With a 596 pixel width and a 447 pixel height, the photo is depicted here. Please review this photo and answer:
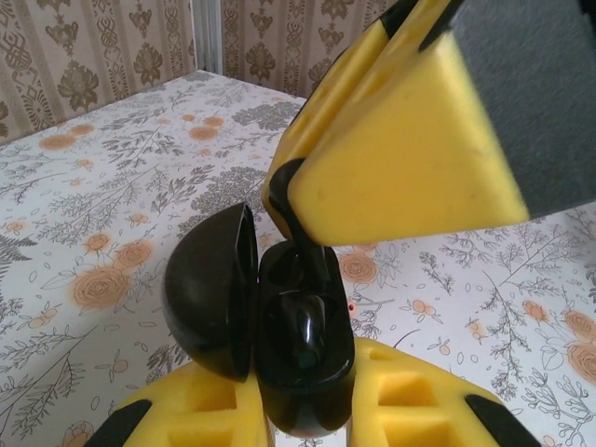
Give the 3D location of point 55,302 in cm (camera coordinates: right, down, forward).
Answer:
(-19.2, 6.1, 28.0)

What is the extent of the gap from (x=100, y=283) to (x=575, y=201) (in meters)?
0.322

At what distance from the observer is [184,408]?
63 mm

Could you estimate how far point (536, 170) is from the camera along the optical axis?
6.0 cm

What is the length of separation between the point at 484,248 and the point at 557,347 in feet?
0.383

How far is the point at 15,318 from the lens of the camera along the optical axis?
0.265 meters

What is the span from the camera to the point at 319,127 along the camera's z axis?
0.293ft

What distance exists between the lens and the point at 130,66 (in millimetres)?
609

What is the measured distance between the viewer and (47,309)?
0.274 m

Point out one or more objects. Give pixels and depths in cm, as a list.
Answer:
- charging case (303, 358): 6.5 cm

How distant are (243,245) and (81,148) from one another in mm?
462

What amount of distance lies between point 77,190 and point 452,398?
42.6 cm

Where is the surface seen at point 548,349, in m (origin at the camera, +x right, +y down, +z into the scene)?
(0.200, 0.102, 0.291)

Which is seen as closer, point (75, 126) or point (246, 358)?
point (246, 358)

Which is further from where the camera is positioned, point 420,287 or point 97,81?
point 97,81

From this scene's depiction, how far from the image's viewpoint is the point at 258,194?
0.415 metres

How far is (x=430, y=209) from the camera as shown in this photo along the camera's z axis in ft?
0.206

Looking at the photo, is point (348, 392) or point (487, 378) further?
point (487, 378)
